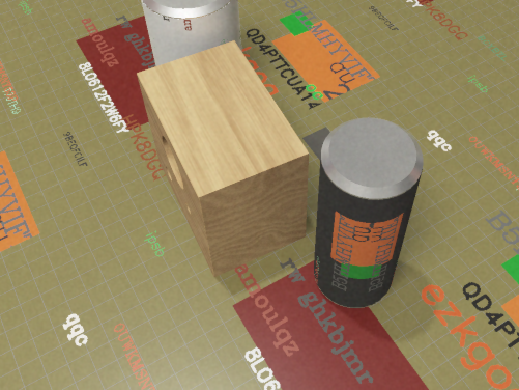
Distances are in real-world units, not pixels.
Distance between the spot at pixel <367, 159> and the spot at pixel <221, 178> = 8.9 cm
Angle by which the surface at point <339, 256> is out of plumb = 0°
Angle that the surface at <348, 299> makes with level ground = 90°
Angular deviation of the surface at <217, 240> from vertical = 0°
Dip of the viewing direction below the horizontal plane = 56°
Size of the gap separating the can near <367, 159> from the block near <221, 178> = 1.6 cm
